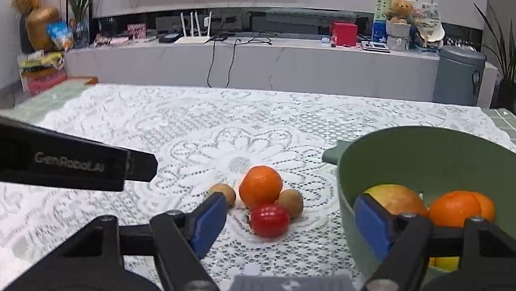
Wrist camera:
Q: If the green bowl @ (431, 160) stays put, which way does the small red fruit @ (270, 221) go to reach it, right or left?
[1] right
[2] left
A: 1
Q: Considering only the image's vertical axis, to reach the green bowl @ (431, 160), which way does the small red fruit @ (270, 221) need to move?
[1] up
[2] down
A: 1
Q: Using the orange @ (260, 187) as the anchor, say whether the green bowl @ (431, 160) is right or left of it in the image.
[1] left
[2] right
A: 2
